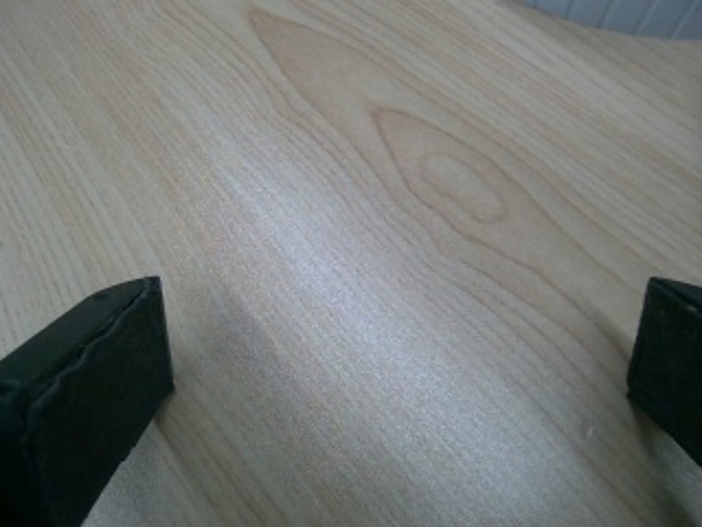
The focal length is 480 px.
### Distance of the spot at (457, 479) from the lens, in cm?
8.7 cm.

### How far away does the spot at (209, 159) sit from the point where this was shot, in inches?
4.8 in.

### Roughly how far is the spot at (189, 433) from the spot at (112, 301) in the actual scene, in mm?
33 mm.

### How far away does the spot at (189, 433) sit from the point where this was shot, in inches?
3.6 in.

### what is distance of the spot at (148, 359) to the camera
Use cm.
7.5 cm.

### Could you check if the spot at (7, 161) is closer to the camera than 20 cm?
Yep.

